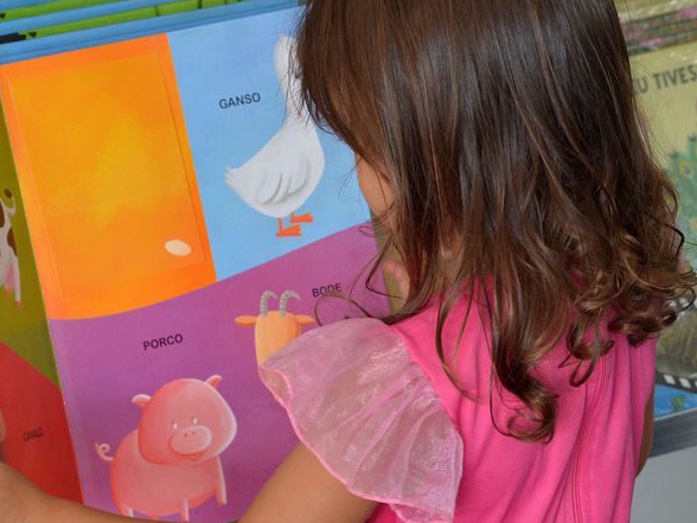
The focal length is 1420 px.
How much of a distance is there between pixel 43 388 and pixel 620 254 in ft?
1.53

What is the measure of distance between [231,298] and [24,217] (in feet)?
0.63

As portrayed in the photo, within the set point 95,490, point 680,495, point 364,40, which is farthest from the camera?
point 680,495

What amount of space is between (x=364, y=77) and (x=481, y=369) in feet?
0.72

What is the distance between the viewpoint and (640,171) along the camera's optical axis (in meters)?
1.06

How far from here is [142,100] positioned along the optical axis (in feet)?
3.99

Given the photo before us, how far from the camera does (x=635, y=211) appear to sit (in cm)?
106

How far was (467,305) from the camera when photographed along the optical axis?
3.27 feet

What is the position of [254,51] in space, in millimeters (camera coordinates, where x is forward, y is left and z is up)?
(1257, 83, 186)

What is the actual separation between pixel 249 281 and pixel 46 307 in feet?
0.59

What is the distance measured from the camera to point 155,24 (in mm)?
1236

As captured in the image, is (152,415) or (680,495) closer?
(152,415)

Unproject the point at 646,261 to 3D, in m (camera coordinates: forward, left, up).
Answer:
(1.06, -0.22, 0.00)

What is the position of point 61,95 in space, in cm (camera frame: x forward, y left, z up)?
(118, 24, 14)

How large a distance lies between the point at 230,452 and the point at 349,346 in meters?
0.25

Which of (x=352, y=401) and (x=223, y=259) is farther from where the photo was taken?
(x=223, y=259)

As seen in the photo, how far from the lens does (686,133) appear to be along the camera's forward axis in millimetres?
1516

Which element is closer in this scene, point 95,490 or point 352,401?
point 352,401

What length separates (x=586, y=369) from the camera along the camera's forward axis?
1055mm

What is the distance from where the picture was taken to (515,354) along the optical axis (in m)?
0.98

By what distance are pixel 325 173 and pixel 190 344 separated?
200mm

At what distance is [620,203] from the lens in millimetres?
1044

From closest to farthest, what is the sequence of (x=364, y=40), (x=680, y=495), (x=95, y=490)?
(x=364, y=40)
(x=95, y=490)
(x=680, y=495)
